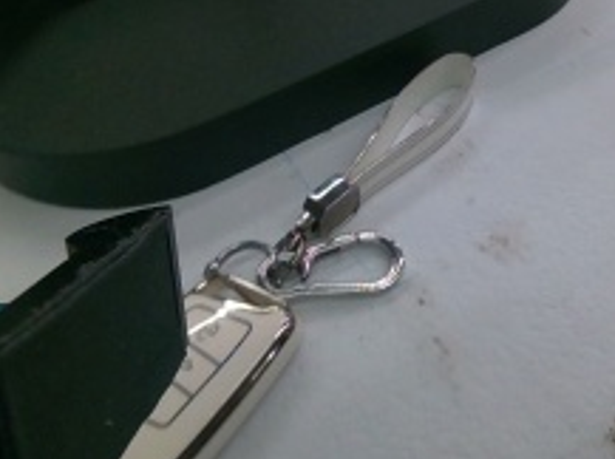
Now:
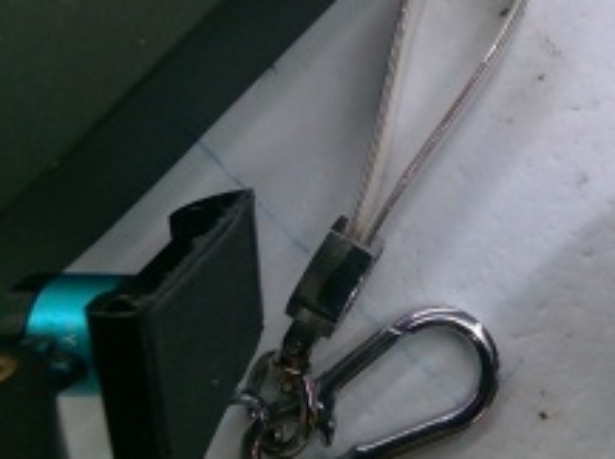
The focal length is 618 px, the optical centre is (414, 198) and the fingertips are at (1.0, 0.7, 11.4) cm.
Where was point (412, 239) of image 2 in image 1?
[376, 210]
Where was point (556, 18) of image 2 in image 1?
[475, 132]
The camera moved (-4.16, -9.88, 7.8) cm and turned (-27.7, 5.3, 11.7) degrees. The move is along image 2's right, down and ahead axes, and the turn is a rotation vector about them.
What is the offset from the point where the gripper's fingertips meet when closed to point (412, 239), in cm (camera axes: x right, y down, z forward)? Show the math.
Match in image 1: (376, 210)
Lens distortion: small
With the camera's turn undone = (376, 210) rotated by (27.7, -5.3, -11.7) degrees = (280, -95)
Shift in y = -95 - 239 = -334 px
Pixels from centre = -95 - 198 = -293 px
Depth = (focal length * move down - pixels from centre * move ahead) / shift = (618 * (-9.88) - (-293) * 7.8) / (-334) = (-6105.84 - (-2285.4)) / (-334) = -3820.44 / (-334) = 11.4 cm
Right of the camera = (x - centre x) * depth / focal length = (412 - 414) * 11.4 / 618 = 0.0 cm
Down from the camera = (y - centre y) * depth / focal length = (239 - 198) * 11.4 / 618 = 0.8 cm
Offset = (right, down, depth) - fingertips = (0.0, 0.8, 11.4) - (1.0, 0.7, 11.4) = (-1.0, 0.1, 0.0) cm
Between the fingers? yes
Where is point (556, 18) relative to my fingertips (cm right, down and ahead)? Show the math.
Match in image 1: (475, 132)
Lens distortion: small
With the camera's turn undone = (475, 132) rotated by (27.7, -5.3, -11.7) degrees = (371, -220)
Shift in y = -220 - 18 = -238 px
Pixels from centre = -220 - 198 = -418 px
Depth = (focal length * move down - pixels from centre * move ahead) / shift = (618 * (-9.88) - (-418) * 7.8) / (-238) = (-6105.84 - (-3260.4)) / (-238) = -2845.44 / (-238) = 12.0 cm
Right of the camera = (x - centre x) * depth / focal length = (556 - 414) * 12.0 / 618 = 2.8 cm
Down from the camera = (y - centre y) * depth / focal length = (18 - 198) * 12.0 / 618 = -3.5 cm
Offset = (right, down, depth) - fingertips = (2.8, -3.5, 12.0) - (1.0, 0.7, 11.4) = (1.8, -4.2, 0.6) cm
Between the fingers? no
